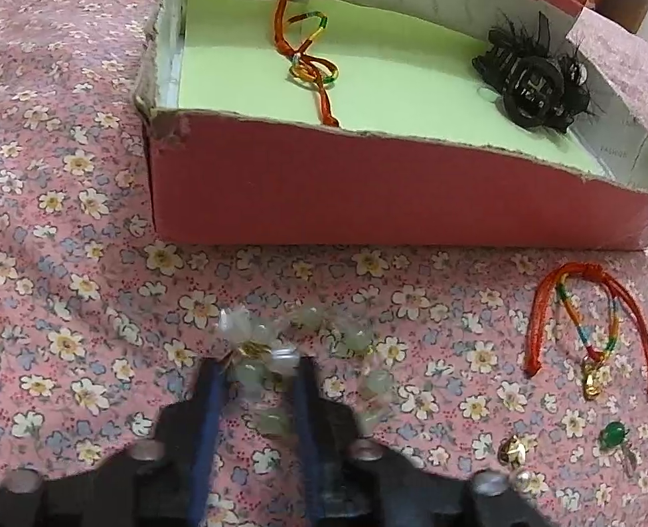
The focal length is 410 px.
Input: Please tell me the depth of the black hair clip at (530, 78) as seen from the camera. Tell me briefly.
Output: Somewhere near 21.0 cm.
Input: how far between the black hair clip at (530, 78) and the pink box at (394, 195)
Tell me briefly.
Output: Around 17.5 cm, point to point.
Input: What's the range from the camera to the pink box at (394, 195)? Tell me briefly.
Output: 11.2 cm or so.
